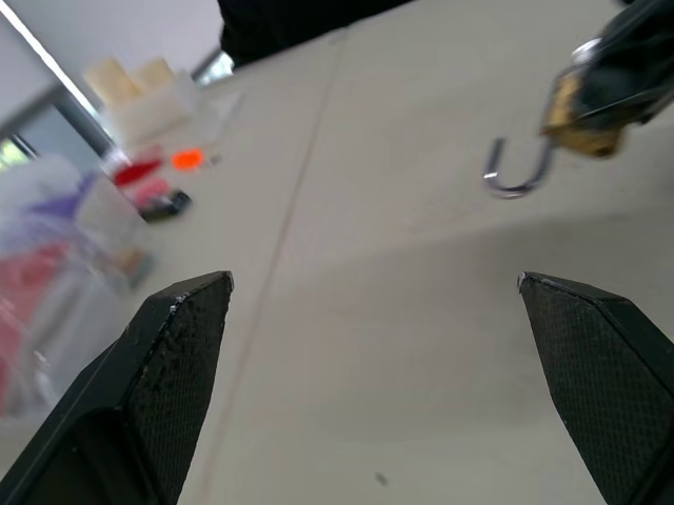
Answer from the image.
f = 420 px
If you measured straight from the point at <612, 302> to the point at <177, 195> with a ruler, what would you get? Give it in millimeters. Tell me briefly.

Between the point at <612, 302> and the point at <177, 195>, the distance is 367 mm.

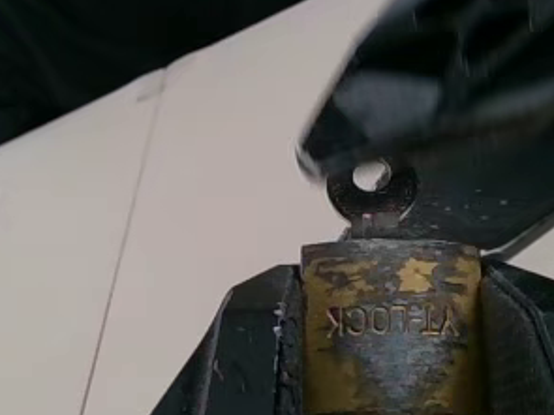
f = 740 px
If you measured straight from the point at <408, 151> to the key @ <369, 196> with a ruler, what would you get? Give it in millimeters. Tell me briefly.

Between the point at <408, 151> and the key @ <369, 196>, the distance is 34 mm.

